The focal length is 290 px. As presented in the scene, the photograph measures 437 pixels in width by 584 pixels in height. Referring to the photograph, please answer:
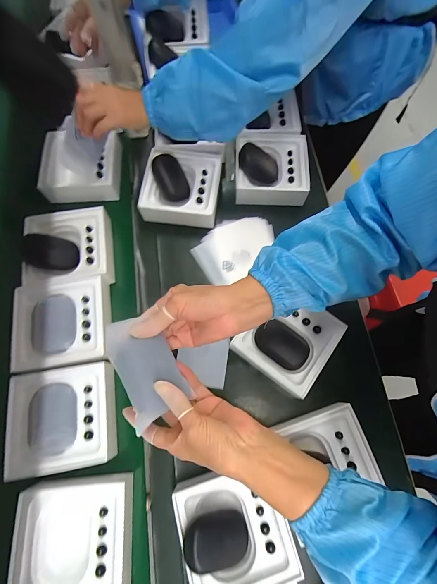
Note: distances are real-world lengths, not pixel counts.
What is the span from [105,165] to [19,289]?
273 mm

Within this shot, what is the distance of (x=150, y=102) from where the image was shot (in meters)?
0.46

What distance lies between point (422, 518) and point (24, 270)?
606 millimetres

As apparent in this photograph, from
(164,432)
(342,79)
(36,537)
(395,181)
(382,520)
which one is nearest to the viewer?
(382,520)

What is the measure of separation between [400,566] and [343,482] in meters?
0.06

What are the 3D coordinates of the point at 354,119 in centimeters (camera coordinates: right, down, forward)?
(35.0, -44.2, 73.5)

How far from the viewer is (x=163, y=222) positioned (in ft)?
1.85

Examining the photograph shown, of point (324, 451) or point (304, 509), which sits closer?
point (304, 509)

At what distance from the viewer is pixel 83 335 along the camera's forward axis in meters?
0.47

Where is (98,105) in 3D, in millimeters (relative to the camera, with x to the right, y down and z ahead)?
(-175, -273, 433)

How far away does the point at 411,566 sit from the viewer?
0.23m

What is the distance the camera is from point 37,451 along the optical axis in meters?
0.41

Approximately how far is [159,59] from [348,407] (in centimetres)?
70.7

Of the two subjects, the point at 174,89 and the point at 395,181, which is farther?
the point at 174,89

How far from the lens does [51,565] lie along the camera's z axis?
377 millimetres

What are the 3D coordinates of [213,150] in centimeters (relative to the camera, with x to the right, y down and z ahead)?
(-0.8, -27.4, 56.4)

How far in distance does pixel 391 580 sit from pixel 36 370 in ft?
1.56

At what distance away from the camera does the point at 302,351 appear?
17.87 inches

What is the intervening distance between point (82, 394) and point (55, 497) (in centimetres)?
12.8

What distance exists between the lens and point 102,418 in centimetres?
43.1

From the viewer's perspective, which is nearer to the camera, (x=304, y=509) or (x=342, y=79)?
(x=304, y=509)

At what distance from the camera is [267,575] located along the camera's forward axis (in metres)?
0.36

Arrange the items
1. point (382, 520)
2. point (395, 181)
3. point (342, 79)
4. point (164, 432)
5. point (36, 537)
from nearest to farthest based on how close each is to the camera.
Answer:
point (382, 520) → point (395, 181) → point (164, 432) → point (36, 537) → point (342, 79)
